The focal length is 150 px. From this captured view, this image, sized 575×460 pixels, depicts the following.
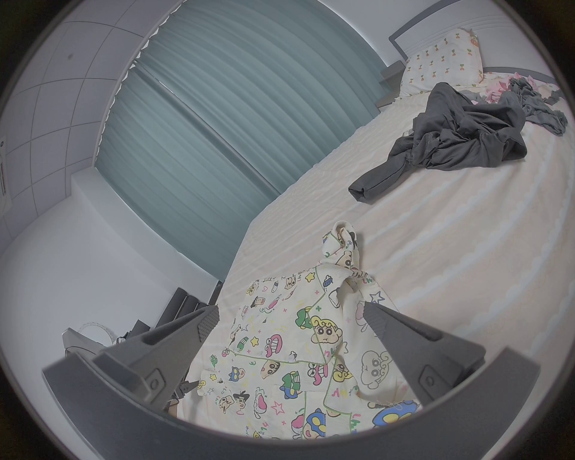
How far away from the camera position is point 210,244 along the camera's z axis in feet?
6.336

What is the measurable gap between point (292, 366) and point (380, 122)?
3.805 feet

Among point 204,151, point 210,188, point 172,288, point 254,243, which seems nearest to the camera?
point 254,243

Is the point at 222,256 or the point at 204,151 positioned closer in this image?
the point at 204,151

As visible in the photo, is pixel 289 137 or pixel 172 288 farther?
pixel 172 288

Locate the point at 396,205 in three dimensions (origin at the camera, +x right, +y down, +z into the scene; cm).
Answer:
(24.2, -5.5, 29.7)

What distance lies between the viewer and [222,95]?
1044mm

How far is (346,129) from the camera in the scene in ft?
3.904

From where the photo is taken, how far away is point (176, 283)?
5.662ft

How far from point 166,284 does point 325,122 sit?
2673 millimetres

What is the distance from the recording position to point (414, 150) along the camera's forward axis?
0.859 ft

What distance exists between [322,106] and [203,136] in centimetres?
113.2

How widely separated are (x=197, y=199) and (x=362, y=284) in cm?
182.9

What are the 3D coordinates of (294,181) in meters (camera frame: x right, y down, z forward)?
(0.072, -0.472, 1.460)

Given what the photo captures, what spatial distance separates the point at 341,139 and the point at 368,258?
4.401 feet

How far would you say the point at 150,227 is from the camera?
1.785m

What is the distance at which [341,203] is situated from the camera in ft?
1.567

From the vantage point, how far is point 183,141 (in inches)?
49.19

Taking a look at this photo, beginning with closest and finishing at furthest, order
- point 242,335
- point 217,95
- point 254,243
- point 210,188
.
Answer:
point 242,335 → point 254,243 → point 217,95 → point 210,188

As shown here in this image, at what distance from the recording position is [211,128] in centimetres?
120.1

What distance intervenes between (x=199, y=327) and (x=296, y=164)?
1473 millimetres

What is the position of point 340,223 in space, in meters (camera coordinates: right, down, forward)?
(0.106, -0.013, 0.300)

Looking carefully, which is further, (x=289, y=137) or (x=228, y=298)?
(x=289, y=137)
